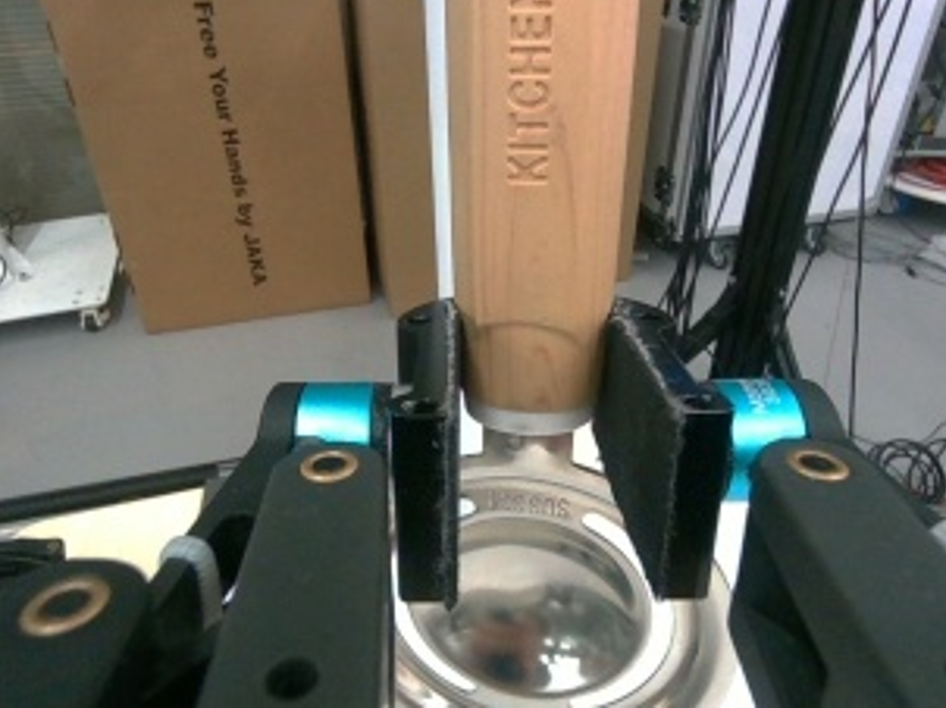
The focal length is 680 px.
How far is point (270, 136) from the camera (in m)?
1.687
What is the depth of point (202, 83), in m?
1.580
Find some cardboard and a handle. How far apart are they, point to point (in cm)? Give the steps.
Cardboard: pixel (198, 39), depth ~ 152.7 cm
Handle: pixel (540, 10), depth ~ 8.7 cm
Gap in the image plane ~ 86.0 cm
Depth gap = 152.7 - 8.7 = 144.0 cm
Total distance = sqrt(gap in the image plane**2 + depth gap**2) = sqrt(86.0**2 + 144.0**2) = 167.7 cm
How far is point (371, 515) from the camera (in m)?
0.061
